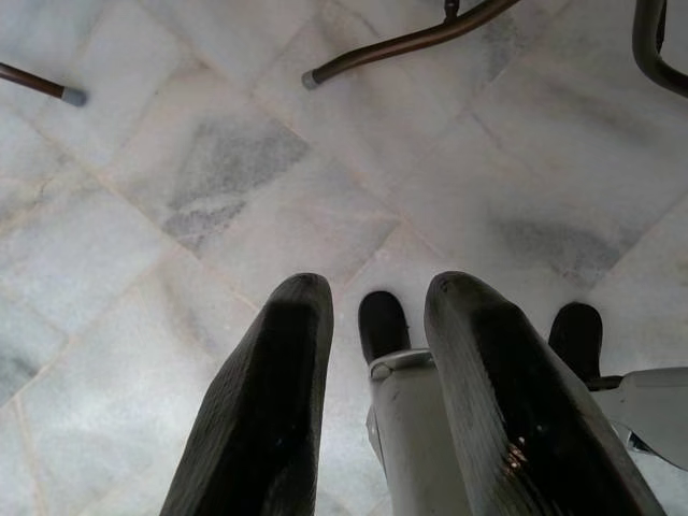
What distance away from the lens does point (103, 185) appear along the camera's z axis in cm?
70.7

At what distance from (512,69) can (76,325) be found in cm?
80.7

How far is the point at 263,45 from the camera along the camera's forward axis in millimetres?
705

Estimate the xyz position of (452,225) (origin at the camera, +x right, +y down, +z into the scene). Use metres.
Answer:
(0.161, -0.050, 0.677)

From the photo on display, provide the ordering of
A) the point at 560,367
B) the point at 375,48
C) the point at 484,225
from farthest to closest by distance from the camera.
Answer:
the point at 484,225
the point at 375,48
the point at 560,367

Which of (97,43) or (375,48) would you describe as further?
(97,43)

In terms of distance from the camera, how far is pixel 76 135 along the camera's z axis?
2.343 ft

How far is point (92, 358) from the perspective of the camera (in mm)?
694

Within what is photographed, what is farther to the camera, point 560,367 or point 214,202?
point 214,202

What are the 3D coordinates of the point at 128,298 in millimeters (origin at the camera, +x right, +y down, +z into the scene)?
(-351, 65, 695)

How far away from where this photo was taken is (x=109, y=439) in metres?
0.69

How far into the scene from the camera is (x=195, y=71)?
2.326ft

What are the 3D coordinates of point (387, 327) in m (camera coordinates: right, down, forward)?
(0.058, 0.103, 0.643)

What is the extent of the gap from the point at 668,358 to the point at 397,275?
42.3 centimetres

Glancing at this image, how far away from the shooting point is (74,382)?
2.278ft

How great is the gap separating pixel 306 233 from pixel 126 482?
48.5 centimetres

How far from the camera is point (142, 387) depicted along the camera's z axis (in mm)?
688

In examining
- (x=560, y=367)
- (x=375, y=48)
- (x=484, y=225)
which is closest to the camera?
(x=560, y=367)

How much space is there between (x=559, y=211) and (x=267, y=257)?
45.9 cm

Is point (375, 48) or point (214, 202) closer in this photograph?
point (375, 48)

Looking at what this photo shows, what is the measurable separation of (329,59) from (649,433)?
0.65 meters

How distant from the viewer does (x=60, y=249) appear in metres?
0.71

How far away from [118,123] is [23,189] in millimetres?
194
